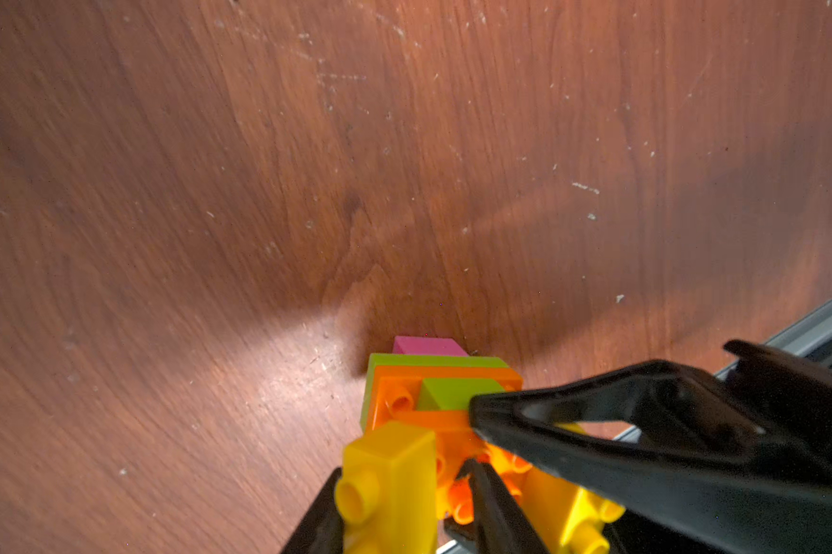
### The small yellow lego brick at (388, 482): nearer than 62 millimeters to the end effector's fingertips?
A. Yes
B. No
A

